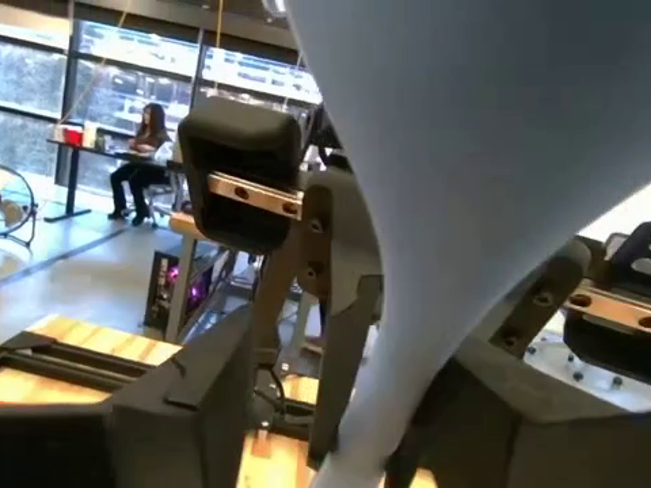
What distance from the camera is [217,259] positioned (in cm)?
287.4

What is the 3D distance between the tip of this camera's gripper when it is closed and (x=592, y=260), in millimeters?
100

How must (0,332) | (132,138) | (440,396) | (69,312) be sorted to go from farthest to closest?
1. (132,138)
2. (69,312)
3. (0,332)
4. (440,396)

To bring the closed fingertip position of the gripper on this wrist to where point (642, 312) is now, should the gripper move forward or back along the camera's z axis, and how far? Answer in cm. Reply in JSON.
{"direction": "forward", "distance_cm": 3.7}

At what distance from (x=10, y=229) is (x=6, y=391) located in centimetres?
347.6

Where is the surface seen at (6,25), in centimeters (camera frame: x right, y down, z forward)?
(-340.6, -234.1, 438.7)

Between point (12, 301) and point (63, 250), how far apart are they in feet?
3.477

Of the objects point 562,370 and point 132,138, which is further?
point 132,138

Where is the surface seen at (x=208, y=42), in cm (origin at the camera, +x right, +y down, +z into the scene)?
(-124.8, -213.4, 456.4)

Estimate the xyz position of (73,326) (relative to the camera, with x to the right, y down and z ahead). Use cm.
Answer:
(-47.8, 15.6, 79.1)

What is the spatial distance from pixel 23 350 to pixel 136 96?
454.7cm

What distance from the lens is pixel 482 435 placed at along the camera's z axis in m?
0.069

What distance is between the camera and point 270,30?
14.898 ft

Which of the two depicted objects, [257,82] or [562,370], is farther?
[257,82]

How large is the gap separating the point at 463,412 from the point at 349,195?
0.080m

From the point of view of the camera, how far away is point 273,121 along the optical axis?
15.3 cm

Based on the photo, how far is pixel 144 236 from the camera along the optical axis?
14.240ft

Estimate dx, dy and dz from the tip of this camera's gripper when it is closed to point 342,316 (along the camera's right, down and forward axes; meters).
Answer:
(0.004, 0.001, 0.020)

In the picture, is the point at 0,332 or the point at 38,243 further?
the point at 38,243

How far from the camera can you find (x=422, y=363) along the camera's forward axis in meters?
0.085

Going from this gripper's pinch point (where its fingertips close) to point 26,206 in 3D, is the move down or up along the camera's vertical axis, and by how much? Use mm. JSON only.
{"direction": "up", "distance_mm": 326}

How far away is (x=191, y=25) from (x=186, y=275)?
3592 mm

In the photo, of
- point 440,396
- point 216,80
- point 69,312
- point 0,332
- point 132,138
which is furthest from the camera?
point 216,80

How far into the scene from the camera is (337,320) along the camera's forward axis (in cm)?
12.9

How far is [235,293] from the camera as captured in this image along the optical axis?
2.949 metres

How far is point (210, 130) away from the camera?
0.150 meters

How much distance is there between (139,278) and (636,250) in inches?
137.76
